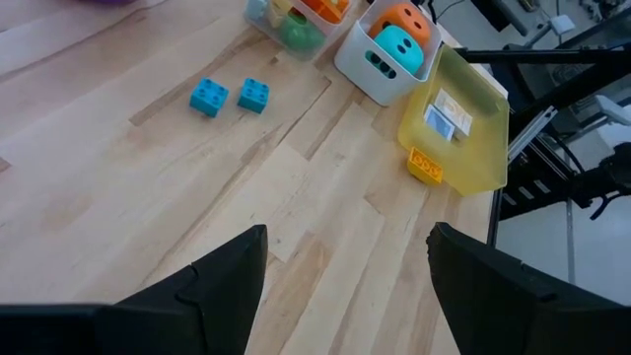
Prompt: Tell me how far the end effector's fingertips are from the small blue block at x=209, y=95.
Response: ~12.0 inches

